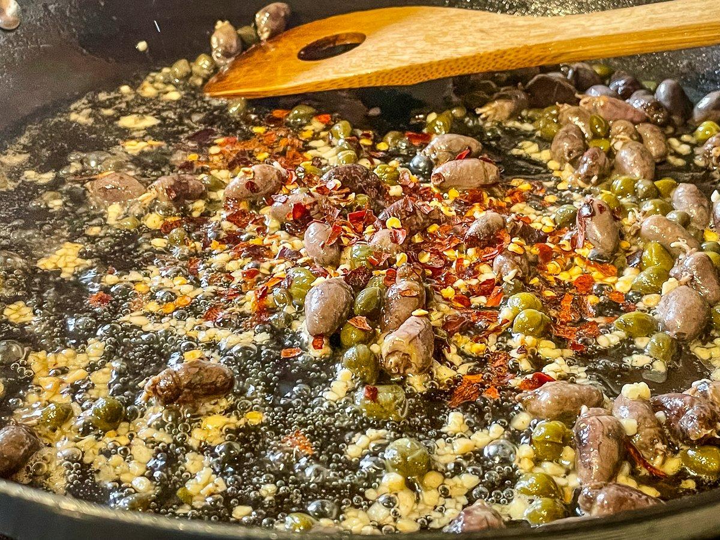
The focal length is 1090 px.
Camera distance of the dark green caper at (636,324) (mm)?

270 millimetres

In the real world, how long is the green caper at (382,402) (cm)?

1.2 centimetres

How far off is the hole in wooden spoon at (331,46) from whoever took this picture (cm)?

36.5 centimetres

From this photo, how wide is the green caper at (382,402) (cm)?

0.8 centimetres

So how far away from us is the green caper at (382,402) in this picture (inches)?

10.0 inches

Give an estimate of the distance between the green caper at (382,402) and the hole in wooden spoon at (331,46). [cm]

15.4 centimetres

